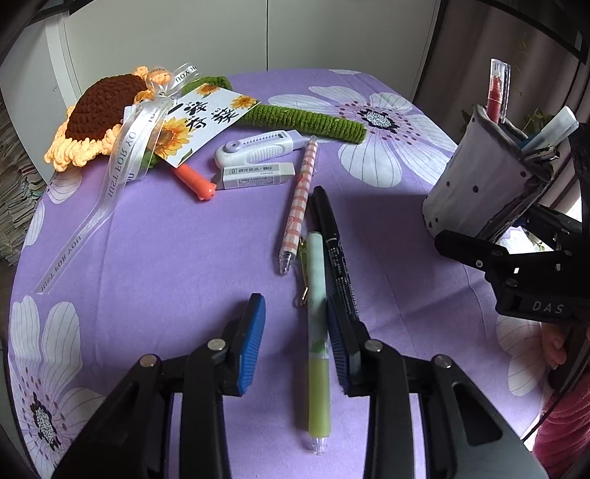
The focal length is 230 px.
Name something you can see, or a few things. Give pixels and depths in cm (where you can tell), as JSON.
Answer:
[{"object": "white correction tape", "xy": [260, 147], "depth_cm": 18.1}, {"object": "crochet sunflower", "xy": [101, 107]}, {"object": "purple flowered cloth", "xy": [165, 252], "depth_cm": 14.0}, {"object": "eraser", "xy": [257, 176], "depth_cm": 16.8}, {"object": "orange pen", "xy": [194, 180], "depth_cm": 16.3}, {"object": "green pen", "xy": [318, 336], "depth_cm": 10.9}]

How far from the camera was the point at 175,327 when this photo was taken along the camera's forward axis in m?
0.114

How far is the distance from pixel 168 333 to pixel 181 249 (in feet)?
0.183

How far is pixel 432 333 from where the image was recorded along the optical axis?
0.117 meters

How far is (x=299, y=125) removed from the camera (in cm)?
20.7

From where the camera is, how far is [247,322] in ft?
0.302

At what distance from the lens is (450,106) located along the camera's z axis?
0.571 metres

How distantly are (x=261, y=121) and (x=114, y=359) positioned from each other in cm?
23.2

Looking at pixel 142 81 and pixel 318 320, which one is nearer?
pixel 318 320

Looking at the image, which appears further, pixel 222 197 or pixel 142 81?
pixel 142 81

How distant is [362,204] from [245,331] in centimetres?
12.7

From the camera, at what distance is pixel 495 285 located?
88 millimetres

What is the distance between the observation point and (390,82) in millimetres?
601

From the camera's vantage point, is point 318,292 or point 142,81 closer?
point 318,292

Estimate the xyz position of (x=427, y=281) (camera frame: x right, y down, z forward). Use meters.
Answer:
(0.089, 0.028, 0.136)

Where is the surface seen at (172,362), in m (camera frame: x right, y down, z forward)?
(-0.046, 0.045, 0.069)

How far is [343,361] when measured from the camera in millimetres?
76

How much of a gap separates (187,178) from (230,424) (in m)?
0.171
